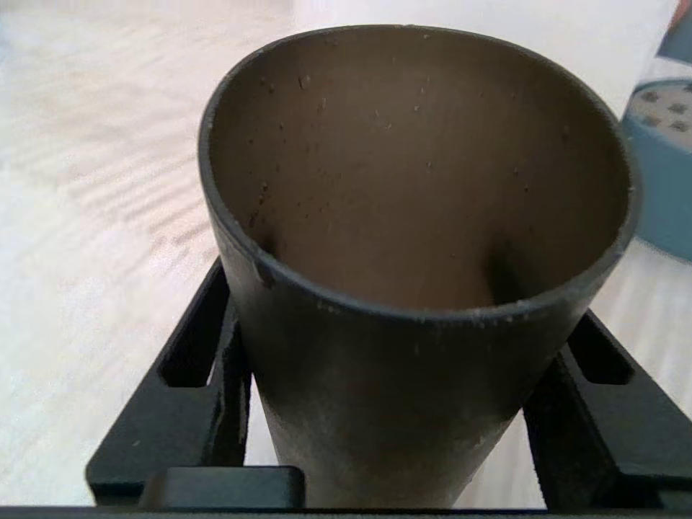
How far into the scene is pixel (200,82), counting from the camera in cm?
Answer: 44.0 cm
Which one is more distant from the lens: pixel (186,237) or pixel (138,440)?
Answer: Pixel (186,237)
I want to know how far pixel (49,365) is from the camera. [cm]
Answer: 20.3 cm
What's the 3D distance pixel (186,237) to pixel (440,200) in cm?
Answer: 18.2 cm
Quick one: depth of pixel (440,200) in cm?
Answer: 13.7 cm
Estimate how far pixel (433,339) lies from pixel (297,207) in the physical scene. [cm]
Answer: 7.9 cm
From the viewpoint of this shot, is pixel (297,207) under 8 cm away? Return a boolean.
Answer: False
